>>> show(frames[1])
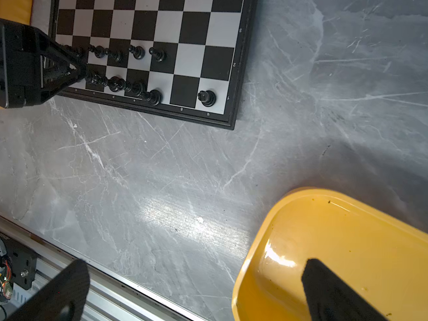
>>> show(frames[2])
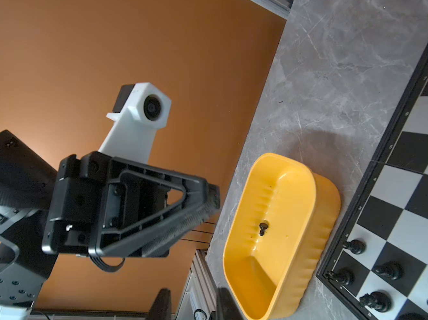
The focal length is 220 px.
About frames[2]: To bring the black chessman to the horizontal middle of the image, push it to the left.
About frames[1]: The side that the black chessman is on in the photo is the left.
